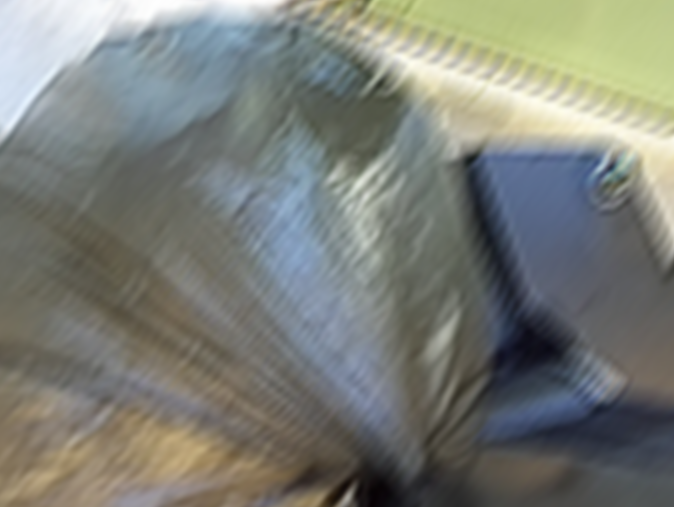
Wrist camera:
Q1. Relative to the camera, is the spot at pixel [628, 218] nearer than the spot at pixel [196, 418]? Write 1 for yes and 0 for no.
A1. 0

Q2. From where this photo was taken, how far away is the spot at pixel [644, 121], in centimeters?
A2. 109.2 centimetres

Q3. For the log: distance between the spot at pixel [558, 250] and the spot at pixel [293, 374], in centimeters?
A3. 50.7 centimetres

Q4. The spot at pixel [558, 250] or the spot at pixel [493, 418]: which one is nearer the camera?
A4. the spot at pixel [493, 418]

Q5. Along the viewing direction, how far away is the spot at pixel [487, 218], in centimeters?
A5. 56.4 centimetres

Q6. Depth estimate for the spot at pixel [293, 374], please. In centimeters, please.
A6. 13.0 centimetres

